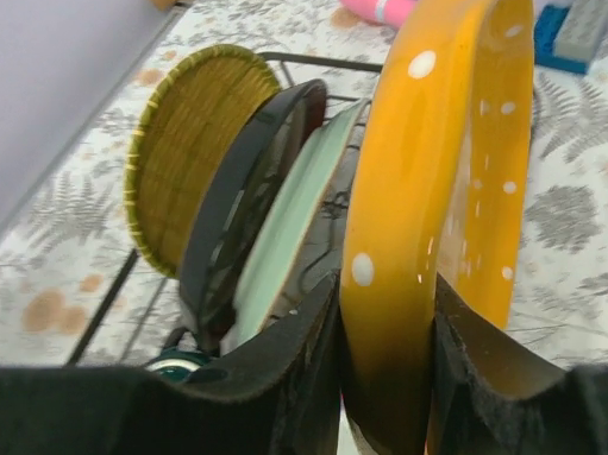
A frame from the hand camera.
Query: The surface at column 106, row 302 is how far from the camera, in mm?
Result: Around 531 millimetres.
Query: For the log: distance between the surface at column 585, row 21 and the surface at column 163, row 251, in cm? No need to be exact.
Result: Around 41 centimetres.
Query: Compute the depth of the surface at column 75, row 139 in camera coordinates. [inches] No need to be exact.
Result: Around 27 inches.
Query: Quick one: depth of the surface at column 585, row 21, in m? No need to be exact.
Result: Around 0.43 metres.
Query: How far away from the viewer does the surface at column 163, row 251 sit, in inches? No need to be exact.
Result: Around 14 inches.
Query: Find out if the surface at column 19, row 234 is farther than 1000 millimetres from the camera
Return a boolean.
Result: False
